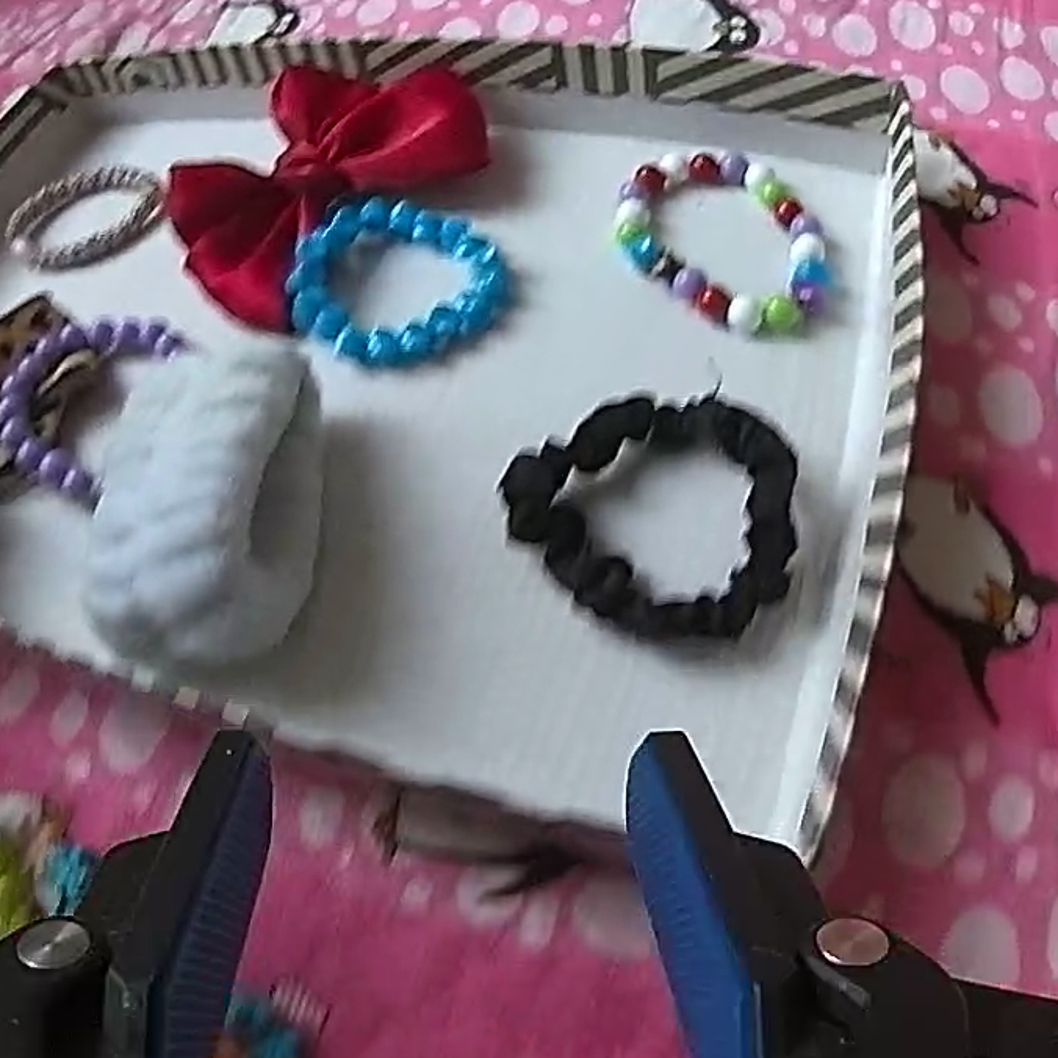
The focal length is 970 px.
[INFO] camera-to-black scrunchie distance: 21.3 centimetres
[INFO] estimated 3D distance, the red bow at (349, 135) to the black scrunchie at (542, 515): 15.6 centimetres
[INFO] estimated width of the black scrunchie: 6.2 centimetres
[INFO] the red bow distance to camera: 29.5 centimetres
